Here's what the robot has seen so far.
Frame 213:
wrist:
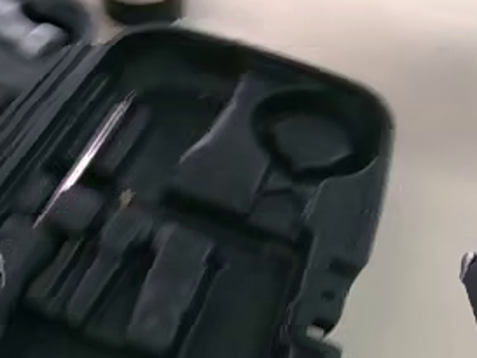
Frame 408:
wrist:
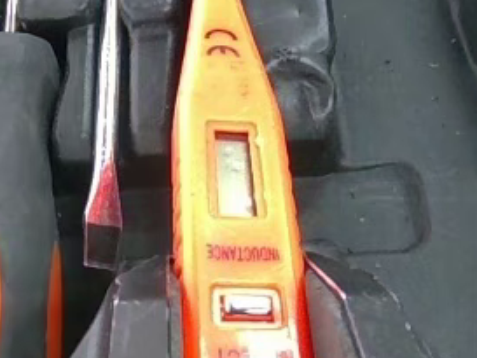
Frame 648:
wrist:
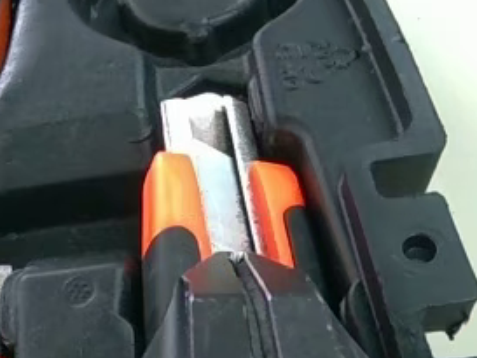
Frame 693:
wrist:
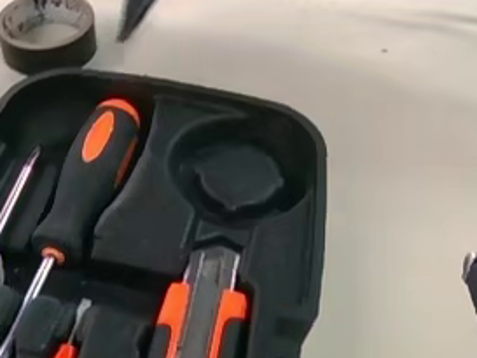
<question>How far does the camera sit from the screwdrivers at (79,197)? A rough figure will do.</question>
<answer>26 centimeters.</answer>
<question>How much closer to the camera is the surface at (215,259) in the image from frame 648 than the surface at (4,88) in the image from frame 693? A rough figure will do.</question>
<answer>24 centimeters.</answer>
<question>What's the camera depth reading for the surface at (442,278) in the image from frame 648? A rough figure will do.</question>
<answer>10 centimeters.</answer>
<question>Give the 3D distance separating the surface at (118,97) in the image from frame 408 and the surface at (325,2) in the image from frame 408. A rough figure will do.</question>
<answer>5 centimeters.</answer>
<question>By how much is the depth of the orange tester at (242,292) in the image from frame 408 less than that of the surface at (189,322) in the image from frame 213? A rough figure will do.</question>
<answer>16 centimeters.</answer>
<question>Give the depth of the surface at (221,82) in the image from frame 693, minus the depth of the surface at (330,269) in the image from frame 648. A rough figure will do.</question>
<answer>23 centimeters.</answer>
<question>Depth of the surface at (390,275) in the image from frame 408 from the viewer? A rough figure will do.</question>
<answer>13 centimeters.</answer>
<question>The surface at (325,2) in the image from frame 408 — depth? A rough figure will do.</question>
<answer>14 centimeters.</answer>
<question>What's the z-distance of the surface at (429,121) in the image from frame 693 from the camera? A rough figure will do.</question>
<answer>33 centimeters.</answer>
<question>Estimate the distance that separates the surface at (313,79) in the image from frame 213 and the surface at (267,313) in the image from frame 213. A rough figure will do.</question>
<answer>12 centimeters.</answer>
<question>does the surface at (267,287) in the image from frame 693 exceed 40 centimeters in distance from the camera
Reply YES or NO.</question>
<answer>NO.</answer>
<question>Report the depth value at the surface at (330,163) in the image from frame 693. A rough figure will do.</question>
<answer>31 centimeters.</answer>
